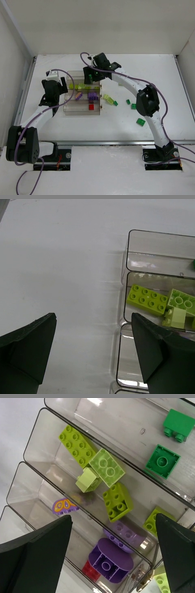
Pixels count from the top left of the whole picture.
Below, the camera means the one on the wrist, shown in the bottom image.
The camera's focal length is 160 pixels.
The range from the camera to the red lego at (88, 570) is 25.7 centimetres.
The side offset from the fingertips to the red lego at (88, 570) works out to 4.4 centimetres left.
